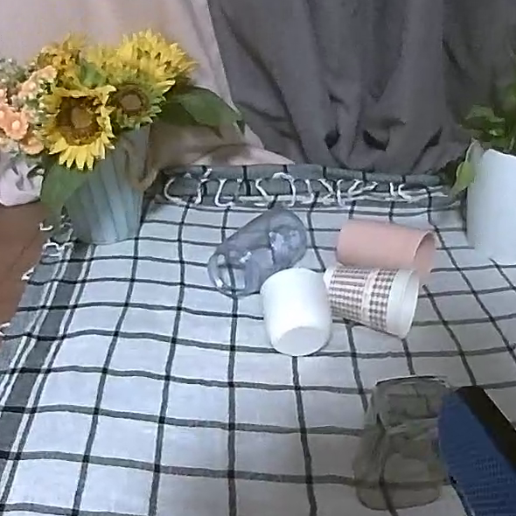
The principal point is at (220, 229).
Please state where the sunflower vase is relative to the camera as three numbers (x, y, z) in mm, using axes x right, y down, z forward.
(-144, -59, 670)
